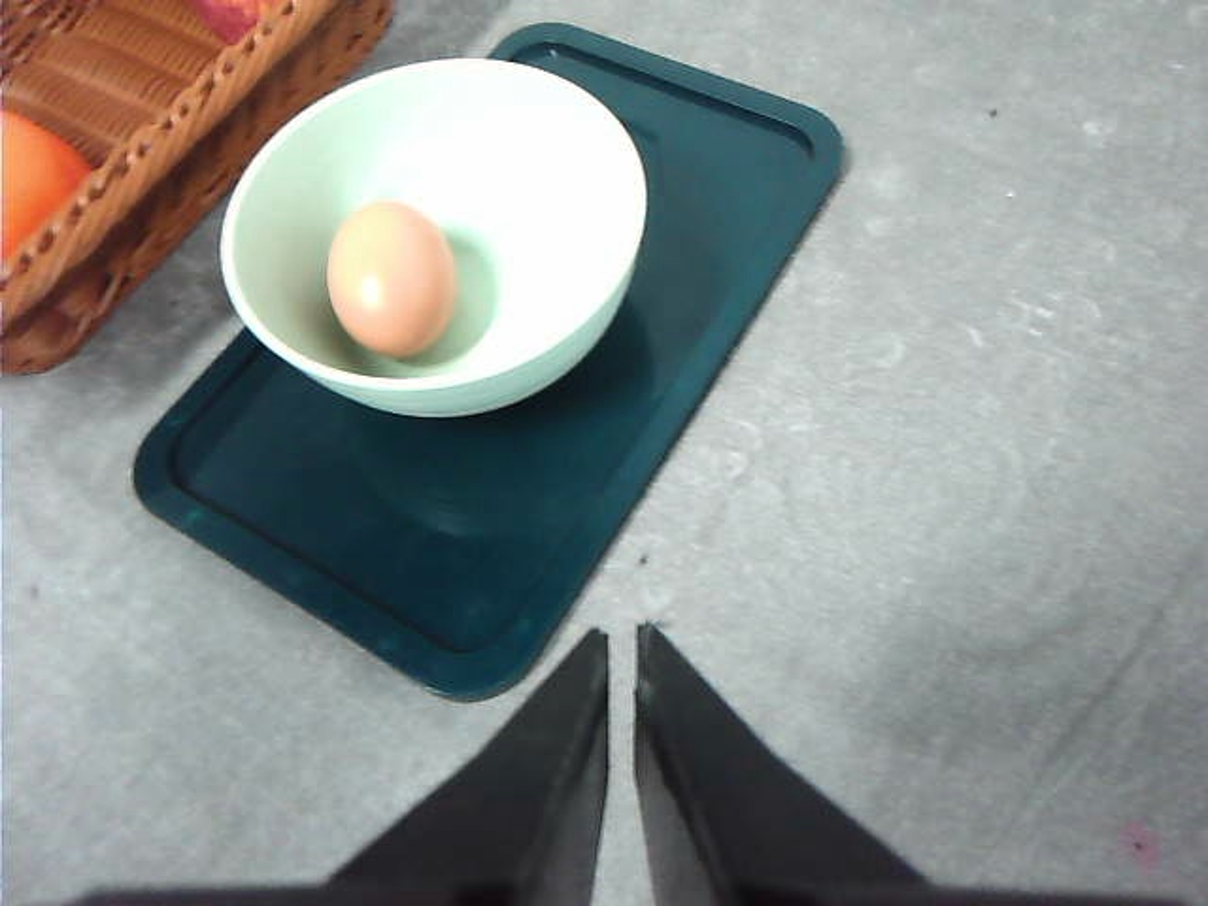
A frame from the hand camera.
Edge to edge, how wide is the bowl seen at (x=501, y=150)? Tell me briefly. Side to side, the width of the bowl seen at (x=501, y=150) is about 5.1 in.
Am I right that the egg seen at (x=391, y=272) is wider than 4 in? No
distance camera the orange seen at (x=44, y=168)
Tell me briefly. Relative to the camera, the orange seen at (x=44, y=168) sits at a depth of 12.0 in.
